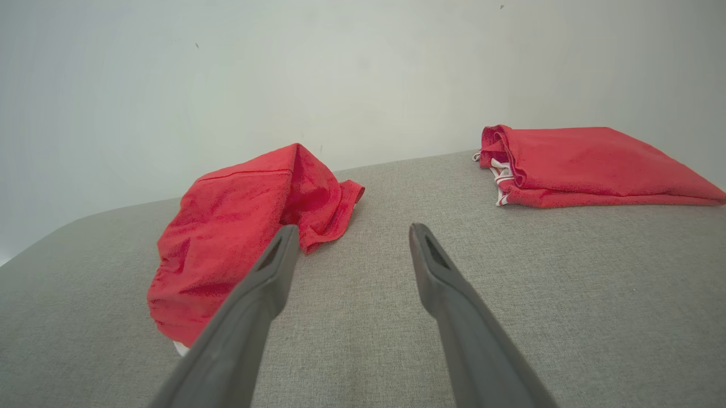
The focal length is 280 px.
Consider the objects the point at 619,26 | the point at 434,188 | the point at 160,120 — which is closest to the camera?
the point at 434,188

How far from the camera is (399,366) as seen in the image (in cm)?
17.9

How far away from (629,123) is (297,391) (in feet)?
2.583

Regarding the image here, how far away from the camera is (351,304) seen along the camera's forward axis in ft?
0.728

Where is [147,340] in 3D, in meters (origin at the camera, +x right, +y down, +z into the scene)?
(-0.183, 0.098, 0.229)

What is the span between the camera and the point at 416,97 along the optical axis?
0.562 meters

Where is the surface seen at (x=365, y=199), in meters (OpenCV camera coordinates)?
(0.003, -0.032, 0.350)

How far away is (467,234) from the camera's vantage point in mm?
264

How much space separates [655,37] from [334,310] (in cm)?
76.1

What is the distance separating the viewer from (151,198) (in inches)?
27.52

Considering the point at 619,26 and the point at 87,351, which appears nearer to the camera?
the point at 87,351

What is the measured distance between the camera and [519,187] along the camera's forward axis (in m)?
0.287

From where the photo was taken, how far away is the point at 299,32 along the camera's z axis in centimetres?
51.1

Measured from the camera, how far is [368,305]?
21.8 centimetres

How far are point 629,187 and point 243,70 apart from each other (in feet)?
2.093

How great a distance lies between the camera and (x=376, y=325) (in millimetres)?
203

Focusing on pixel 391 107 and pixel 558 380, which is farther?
pixel 391 107

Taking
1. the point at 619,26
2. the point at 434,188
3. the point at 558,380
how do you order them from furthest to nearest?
the point at 619,26
the point at 434,188
the point at 558,380

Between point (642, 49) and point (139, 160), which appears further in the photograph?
point (139, 160)

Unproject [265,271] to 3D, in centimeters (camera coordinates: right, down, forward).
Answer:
(-3.0, 1.4, 8.5)

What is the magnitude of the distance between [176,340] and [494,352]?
23.0cm

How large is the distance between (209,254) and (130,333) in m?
0.124

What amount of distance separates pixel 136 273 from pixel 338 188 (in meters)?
0.246
